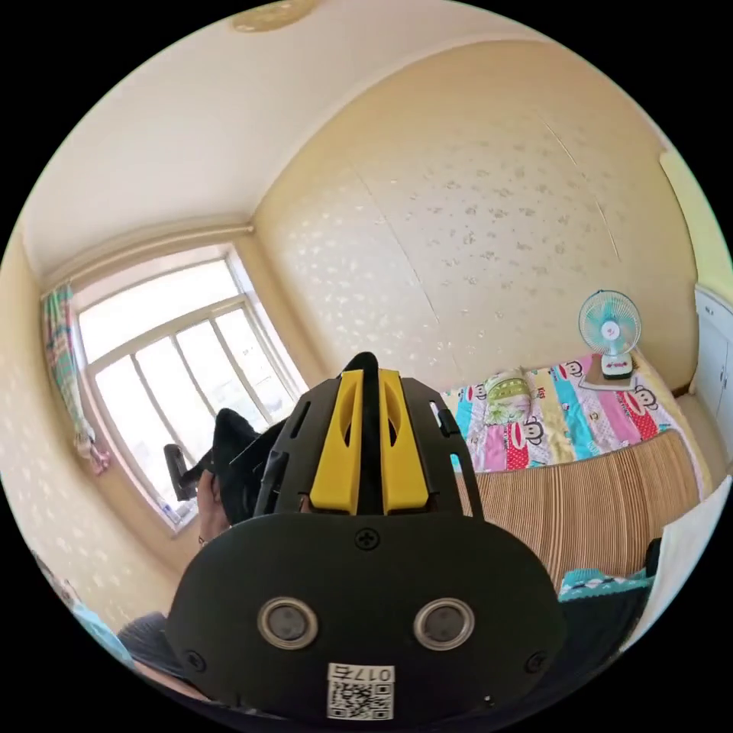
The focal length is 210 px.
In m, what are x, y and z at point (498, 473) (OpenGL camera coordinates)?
(0.576, -0.428, -0.793)

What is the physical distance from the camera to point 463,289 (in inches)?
49.66

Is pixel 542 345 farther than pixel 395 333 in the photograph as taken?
No

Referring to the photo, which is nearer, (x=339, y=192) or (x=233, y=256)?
(x=339, y=192)

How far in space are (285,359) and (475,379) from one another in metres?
1.718

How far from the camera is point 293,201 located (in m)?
1.512

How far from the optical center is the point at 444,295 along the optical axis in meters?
1.348

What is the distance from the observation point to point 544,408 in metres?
0.908

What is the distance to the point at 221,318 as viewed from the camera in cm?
168.4

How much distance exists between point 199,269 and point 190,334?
2.378 ft

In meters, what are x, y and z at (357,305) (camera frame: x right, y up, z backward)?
(-0.082, 0.580, -1.735)

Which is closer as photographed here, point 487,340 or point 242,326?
point 487,340

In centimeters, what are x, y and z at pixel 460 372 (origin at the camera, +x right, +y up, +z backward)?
(70.4, 2.6, -154.0)

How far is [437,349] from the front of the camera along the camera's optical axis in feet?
5.104

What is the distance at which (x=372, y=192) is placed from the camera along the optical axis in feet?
3.957

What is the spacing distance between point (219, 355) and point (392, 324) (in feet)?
4.913

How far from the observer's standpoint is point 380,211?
1260 millimetres

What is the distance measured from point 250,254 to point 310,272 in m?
0.740

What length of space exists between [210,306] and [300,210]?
1.189 meters

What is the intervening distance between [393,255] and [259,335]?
142.7cm

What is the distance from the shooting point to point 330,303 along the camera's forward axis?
186.6 centimetres
